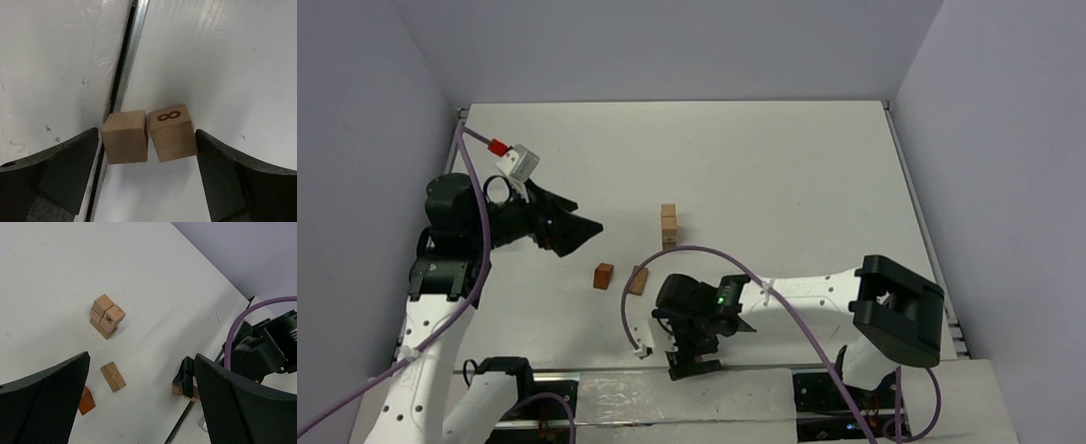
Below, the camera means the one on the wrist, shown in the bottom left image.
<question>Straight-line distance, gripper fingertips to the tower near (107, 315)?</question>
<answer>approximately 23.7 cm</answer>
